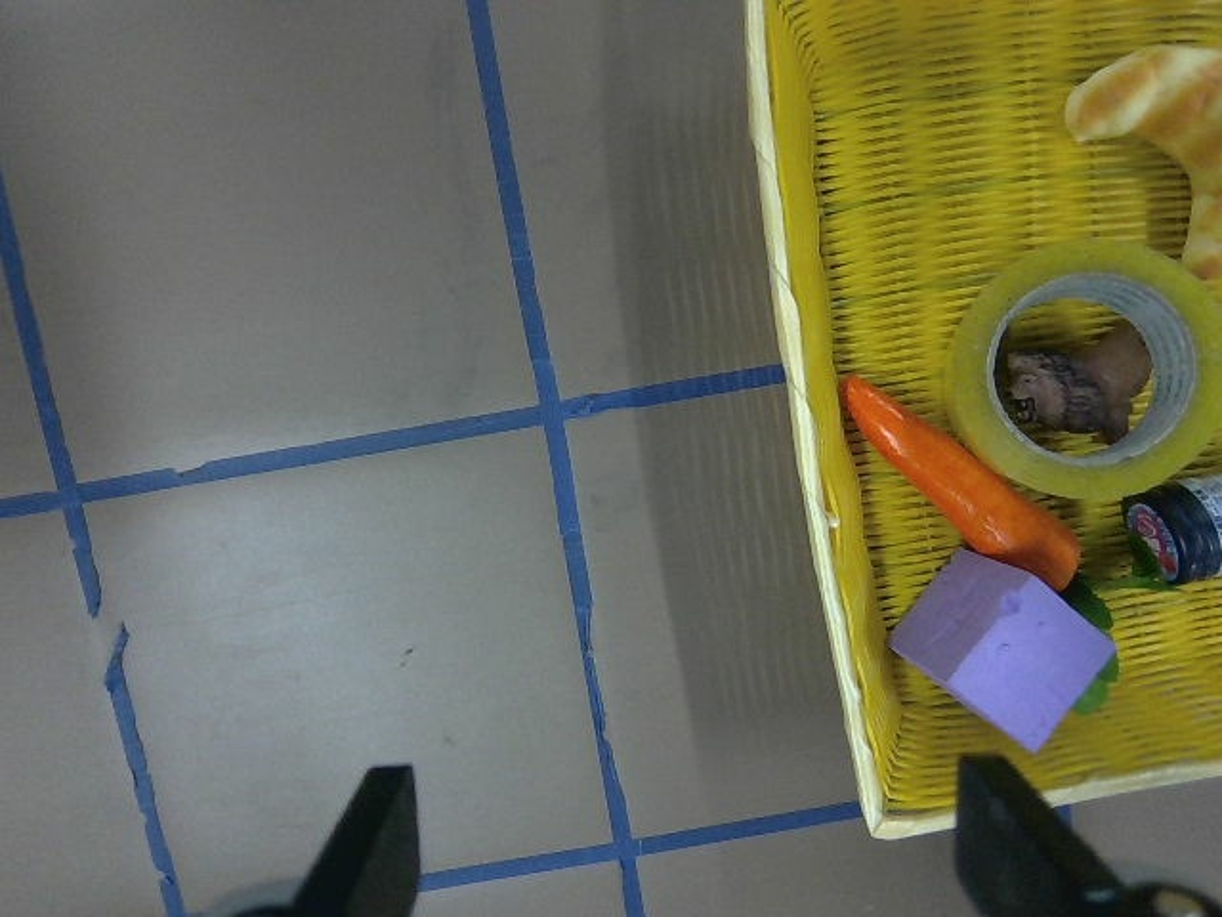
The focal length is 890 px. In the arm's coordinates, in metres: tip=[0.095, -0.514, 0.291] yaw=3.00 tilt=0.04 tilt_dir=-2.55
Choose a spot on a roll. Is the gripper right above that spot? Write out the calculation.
Roll: at (1173, 310)
Going straight down, the gripper lands at: (626, 533)
Offset right in the picture ≈ 0.226 m
Offset up in the picture ≈ 0.100 m
Picture right, in the arm's axes = (cos(yaw), sin(yaw)) = (cos(3.00), sin(3.00)) = (-0.990, 0.141)
Picture up, in the arm's axes = (-sin(yaw), cos(yaw)) = (-0.141, -0.990)
Move = offset right · picture right + offset up · picture up = 0.226 · (-0.990, 0.141) + 0.100 · (-0.141, -0.990) = (-0.238, -0.067) m
New position = tip + move = (0.095, -0.514) + (-0.238, -0.067) = (-0.143, -0.581) m
Distance to move = √((-0.238)² + (-0.067)²) = 0.247 m
Lined up (within 0.02 m)? 0.247 ≥ 0.02, so no
